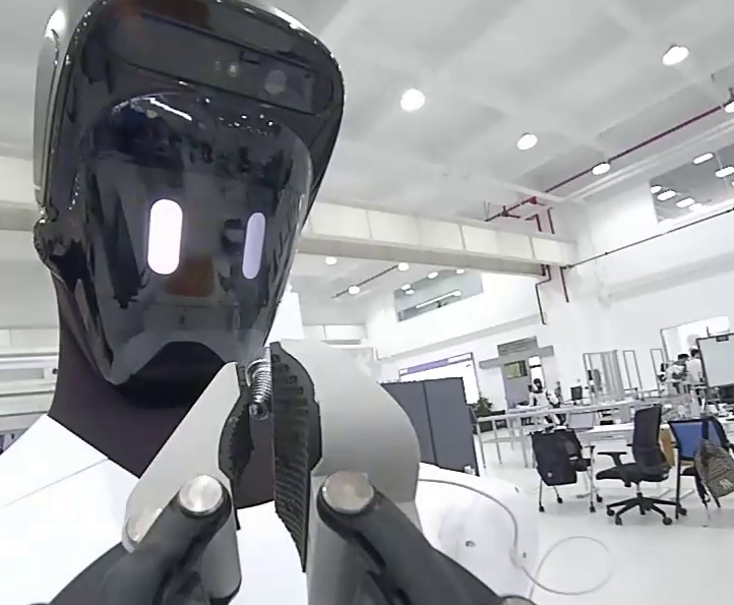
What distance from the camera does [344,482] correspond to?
8.6cm

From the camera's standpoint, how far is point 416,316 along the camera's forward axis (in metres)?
6.790

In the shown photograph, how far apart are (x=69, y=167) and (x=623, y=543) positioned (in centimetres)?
420.1

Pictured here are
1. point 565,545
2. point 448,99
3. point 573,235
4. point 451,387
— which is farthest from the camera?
point 573,235

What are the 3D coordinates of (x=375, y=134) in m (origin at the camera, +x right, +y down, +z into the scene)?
(0.030, -1.677, 5.234)

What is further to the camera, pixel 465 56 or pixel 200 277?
pixel 465 56

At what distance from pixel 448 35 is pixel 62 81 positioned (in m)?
4.648

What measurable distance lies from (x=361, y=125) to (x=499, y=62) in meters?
1.327

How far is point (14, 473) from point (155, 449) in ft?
0.230

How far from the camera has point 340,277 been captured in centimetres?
653.9

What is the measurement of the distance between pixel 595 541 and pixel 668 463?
0.955 meters

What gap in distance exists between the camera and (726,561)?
2853 mm

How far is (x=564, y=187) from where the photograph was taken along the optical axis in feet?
23.405

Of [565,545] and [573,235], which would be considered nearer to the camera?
[565,545]

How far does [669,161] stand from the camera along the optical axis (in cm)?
661.0

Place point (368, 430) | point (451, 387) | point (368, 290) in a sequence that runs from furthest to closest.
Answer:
point (368, 290), point (451, 387), point (368, 430)

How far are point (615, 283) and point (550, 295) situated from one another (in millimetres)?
817

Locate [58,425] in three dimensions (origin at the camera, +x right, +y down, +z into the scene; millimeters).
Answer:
(-174, 67, 247)

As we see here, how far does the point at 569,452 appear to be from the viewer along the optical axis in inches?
183.30

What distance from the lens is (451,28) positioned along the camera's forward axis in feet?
14.018

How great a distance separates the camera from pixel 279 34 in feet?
0.806

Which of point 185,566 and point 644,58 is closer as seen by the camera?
point 185,566

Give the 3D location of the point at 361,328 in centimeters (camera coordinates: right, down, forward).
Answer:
(-14.7, 35.4, 659.9)
